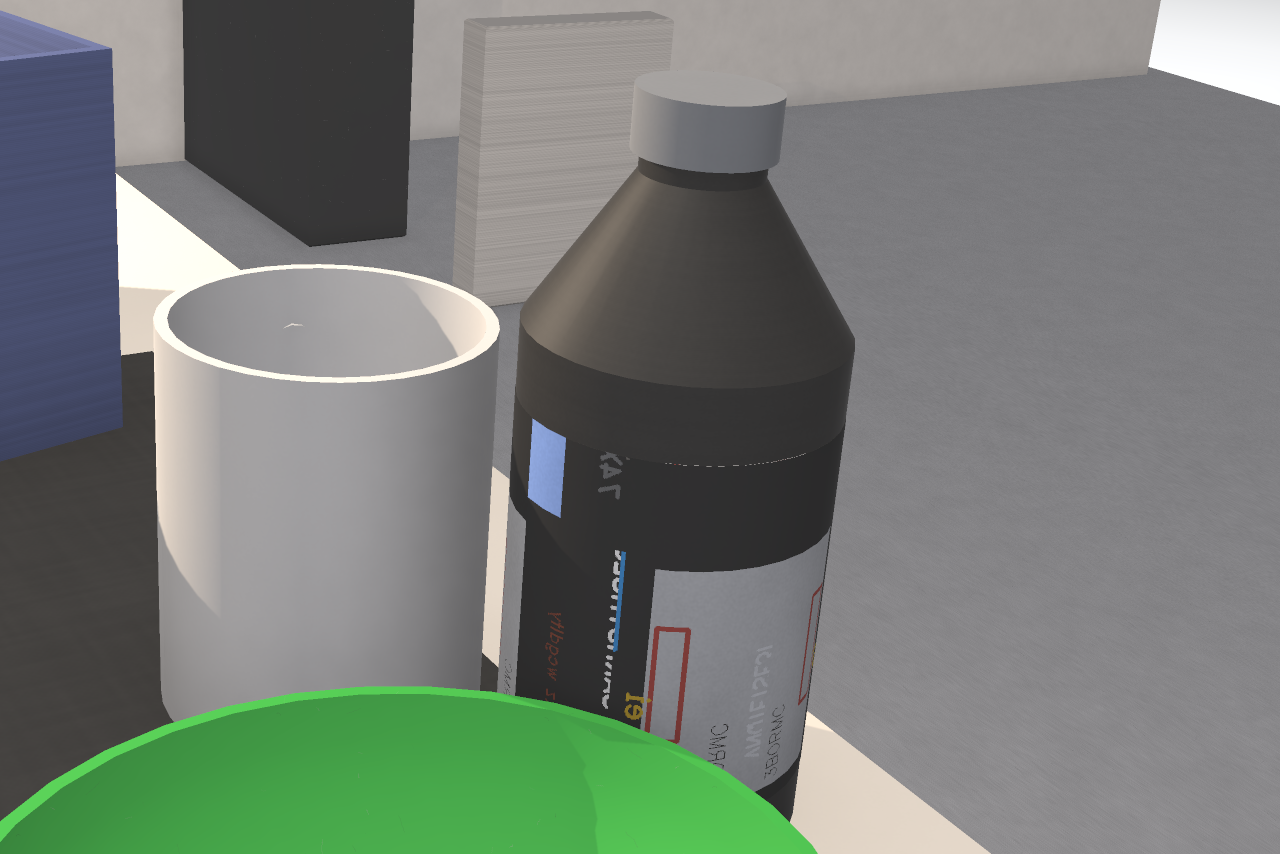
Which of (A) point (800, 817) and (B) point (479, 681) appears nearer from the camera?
(A) point (800, 817)

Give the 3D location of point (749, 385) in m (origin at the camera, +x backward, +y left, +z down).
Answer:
(-0.358, -0.021, -0.008)

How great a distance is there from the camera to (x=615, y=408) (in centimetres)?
36.1

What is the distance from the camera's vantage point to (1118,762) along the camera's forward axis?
2.05 meters

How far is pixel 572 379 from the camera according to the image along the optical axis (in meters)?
0.36

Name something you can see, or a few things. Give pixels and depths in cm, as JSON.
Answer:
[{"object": "bottle", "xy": [680, 446], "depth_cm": 36.1}]

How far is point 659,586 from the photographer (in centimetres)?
37.3

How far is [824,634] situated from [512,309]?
116.1cm

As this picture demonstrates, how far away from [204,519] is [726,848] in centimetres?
13.6

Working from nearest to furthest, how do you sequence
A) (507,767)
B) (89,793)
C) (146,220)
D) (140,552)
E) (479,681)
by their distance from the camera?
(89,793) < (507,767) < (479,681) < (140,552) < (146,220)

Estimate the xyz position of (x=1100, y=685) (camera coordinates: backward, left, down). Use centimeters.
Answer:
(-220.1, -53.9, 30.3)

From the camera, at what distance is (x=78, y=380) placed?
575 mm

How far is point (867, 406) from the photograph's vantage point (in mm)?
2953

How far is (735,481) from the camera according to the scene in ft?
1.20

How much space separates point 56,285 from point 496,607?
170mm

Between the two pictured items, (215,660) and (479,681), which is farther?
(479,681)

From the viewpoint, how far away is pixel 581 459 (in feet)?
1.21

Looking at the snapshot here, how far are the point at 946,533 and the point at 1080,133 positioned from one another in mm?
2533
